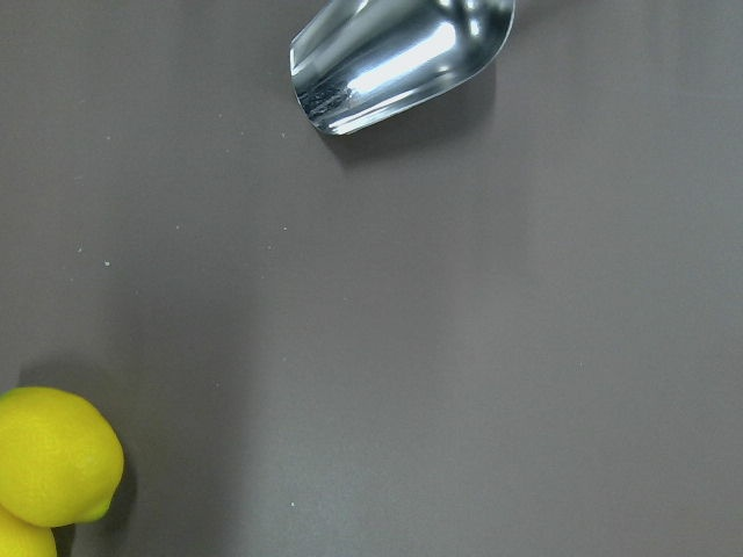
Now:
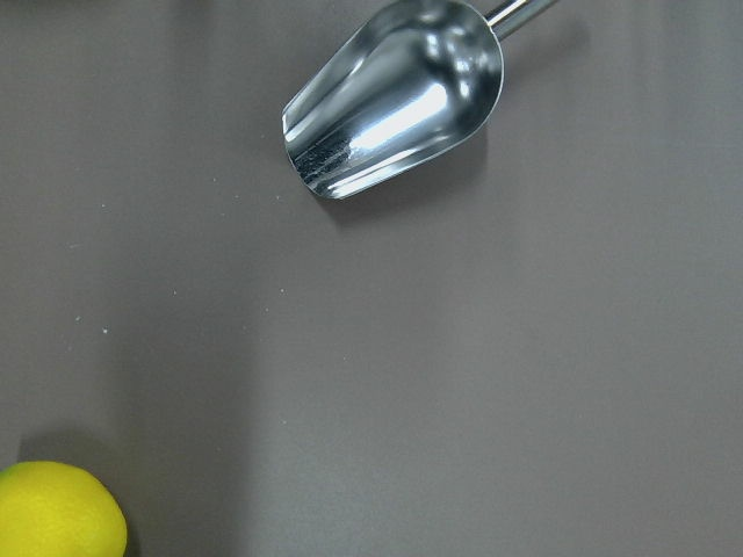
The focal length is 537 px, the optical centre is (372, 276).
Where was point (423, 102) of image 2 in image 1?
[432, 41]
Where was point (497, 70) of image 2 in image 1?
[508, 8]
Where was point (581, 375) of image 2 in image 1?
[582, 323]
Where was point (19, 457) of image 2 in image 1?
[19, 382]
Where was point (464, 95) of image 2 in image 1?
[474, 34]
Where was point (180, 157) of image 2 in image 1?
[186, 91]
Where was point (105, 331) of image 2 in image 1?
[107, 264]
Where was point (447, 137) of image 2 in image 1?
[455, 75]
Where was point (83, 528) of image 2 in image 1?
[79, 449]
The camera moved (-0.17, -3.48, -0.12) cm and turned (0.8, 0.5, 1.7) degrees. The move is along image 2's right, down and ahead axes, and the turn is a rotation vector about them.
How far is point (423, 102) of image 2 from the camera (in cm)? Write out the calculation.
Same point in image 1: (432, 41)
Lens distortion: small
Corrected for the turn = (432, 41) rotated by (-0.8, -0.5, -1.7) degrees = (420, 48)
Parallax in y = 48 - 102 = -54 px
Pixels from centre = 48 - 276 = -228 px
Depth = (focal length * move down - pixels from centre * move ahead) / parallax = (537 * (-3.48) - (-228) * (-0.12)) / (-54) = (-1868.76 - 27.36) / (-54) = -1896.12 / (-54) = 35.1 cm
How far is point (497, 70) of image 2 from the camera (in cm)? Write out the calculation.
Same point in image 1: (508, 8)
Lens distortion: small
Corrected for the turn = (508, 8) rotated by (-0.8, -0.5, -1.7) degrees = (494, 14)
Parallax in y = 14 - 70 = -56 px
Pixels from centre = 14 - 276 = -262 px
Depth = (focal length * move down - pixels from centre * move ahead) / parallax = (537 * (-3.48) - (-262) * (-0.12)) / (-56) = (-1868.76 - 31.44) / (-56) = -1900.2 / (-56) = 33.9 cm
